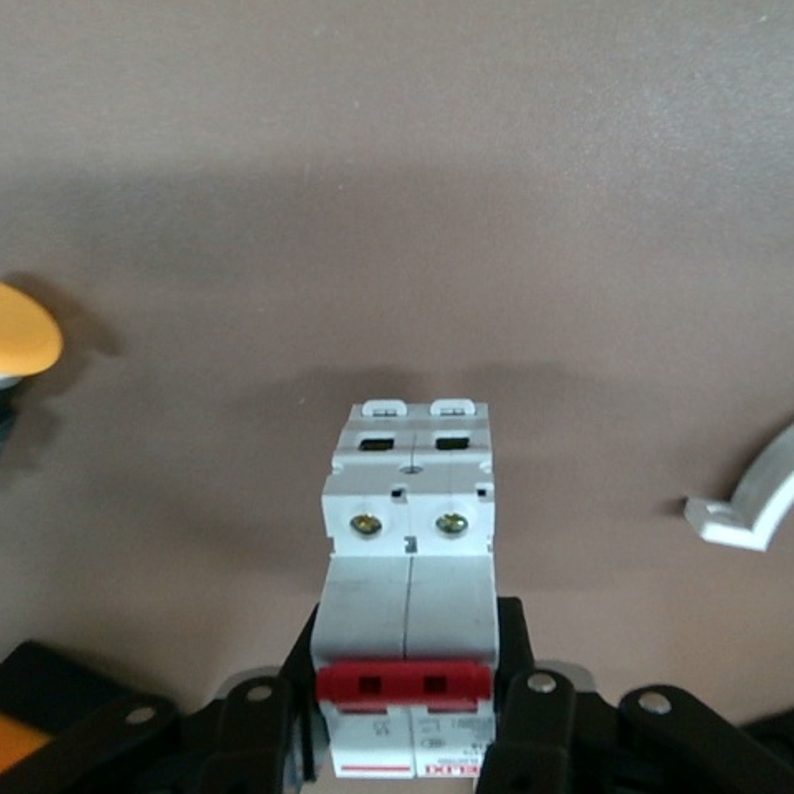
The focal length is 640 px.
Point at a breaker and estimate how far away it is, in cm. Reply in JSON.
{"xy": [406, 637], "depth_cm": 12.0}
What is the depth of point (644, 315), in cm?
20.2
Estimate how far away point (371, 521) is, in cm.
13.6
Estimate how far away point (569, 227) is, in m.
0.19
